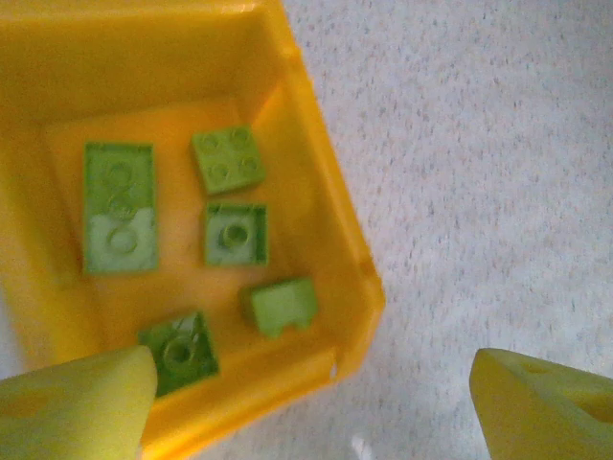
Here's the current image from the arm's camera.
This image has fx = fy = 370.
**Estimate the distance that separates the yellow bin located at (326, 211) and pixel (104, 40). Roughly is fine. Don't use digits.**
Ten centimetres.

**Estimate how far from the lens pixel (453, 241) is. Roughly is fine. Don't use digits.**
Twenty-seven centimetres.

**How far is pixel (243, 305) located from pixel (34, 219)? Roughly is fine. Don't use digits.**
Ten centimetres.

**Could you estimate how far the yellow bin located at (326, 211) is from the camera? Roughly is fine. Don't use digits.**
Fifteen centimetres.

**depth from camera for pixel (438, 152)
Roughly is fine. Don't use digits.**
Twenty-seven centimetres.

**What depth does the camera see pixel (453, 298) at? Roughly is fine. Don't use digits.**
Twenty-six centimetres.

